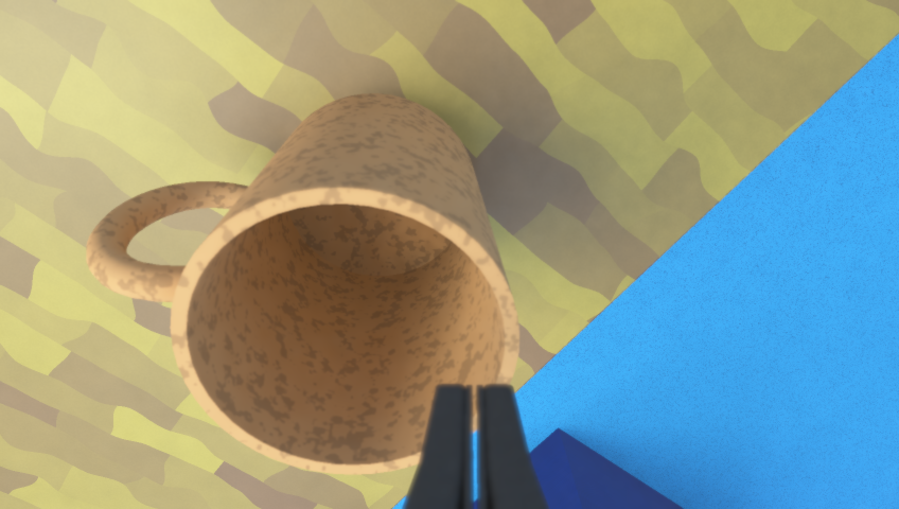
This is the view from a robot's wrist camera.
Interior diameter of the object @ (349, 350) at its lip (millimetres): 78mm
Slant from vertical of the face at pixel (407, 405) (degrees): 1°
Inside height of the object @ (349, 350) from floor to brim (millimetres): 108mm
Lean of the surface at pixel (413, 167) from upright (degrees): 1°
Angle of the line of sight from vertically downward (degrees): 27°
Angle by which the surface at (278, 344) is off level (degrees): 90°
